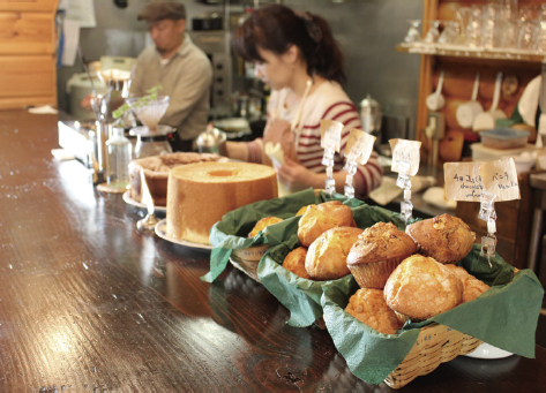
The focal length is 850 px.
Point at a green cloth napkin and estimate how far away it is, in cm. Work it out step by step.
Position in the image: (469, 318)
Edges: (335, 341), (540, 300)
Size in pixels = √((540 − 335)² + (341 − 300)²) = 209 px
Actual size ≈ 21.6 cm
Depth = focal length × actual size / size in pixels = 850 × 21.6 / 209 = 87.8 cm
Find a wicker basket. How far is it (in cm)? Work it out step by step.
Position in the image: (431, 353)
Edges: (384, 382), (466, 334)
Size in pixels = √((466 − 384)² + (382 − 334)²) = 95 px
Actual size ≈ 9.6 cm
Depth = focal length × actual size / size in pixels = 850 × 9.6 / 95 = 85.9 cm
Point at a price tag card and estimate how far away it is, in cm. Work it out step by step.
Position in the image: (481, 180)
Edges: (444, 180), (516, 180)
Size in pixels = 516 − 444 = 72 px
Actual size ≈ 8.1 cm
Depth = focal length × actual size / size in pixels = 850 × 8.1 / 72 = 95.6 cm
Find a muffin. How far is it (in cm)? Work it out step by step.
Position in the image: (423, 288)
Edges: (383, 291), (462, 287)
Size in pixels = √((462 − 383)² + (291 − 287)²) = 79 px
Actual size ≈ 8.1 cm
Depth = focal length × actual size / size in pixels = 850 × 8.1 / 79 = 87.2 cm
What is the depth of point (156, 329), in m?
0.998
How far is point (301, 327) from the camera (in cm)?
98.9
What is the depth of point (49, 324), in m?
1.009
